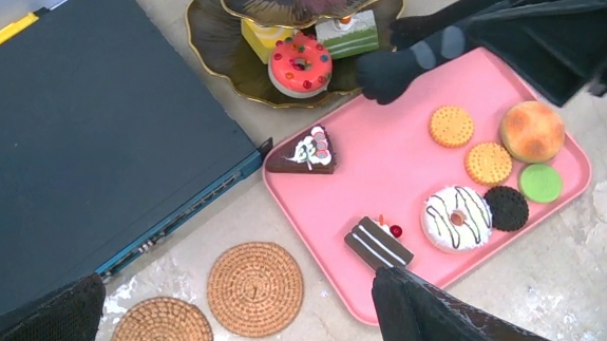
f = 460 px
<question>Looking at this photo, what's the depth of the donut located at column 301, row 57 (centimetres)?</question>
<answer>~47.9 cm</answer>
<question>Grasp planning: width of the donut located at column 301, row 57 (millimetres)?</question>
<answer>~67 mm</answer>
